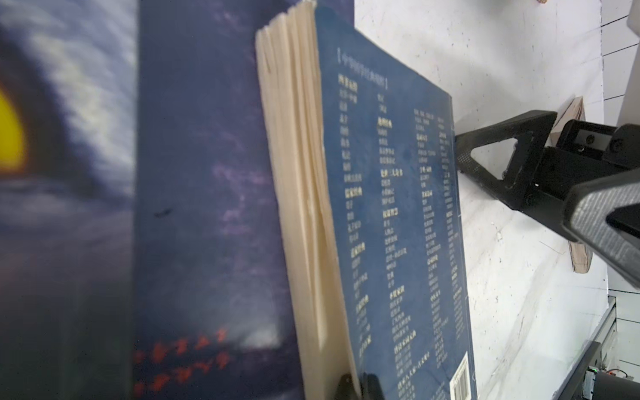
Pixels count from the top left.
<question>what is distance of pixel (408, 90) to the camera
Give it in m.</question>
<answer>About 0.126 metres</answer>
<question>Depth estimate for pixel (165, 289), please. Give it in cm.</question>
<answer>About 6.8 centimetres</answer>
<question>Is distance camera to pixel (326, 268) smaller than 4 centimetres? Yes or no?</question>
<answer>No</answer>
